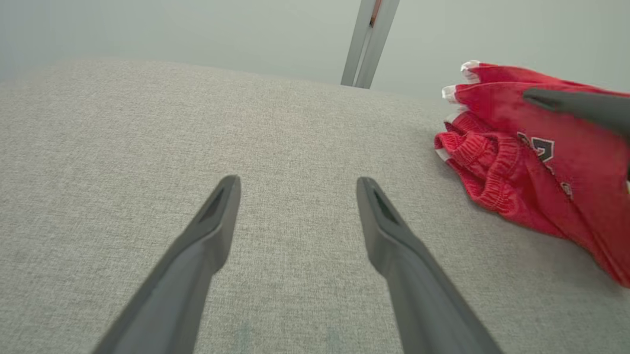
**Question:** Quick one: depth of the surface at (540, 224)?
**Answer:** It's about 0.247m away.

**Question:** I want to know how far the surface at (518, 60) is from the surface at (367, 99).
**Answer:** 0.568m

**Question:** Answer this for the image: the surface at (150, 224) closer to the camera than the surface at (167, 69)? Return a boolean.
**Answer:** True

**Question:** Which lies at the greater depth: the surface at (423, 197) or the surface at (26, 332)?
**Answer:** The surface at (423, 197) lies farther out.

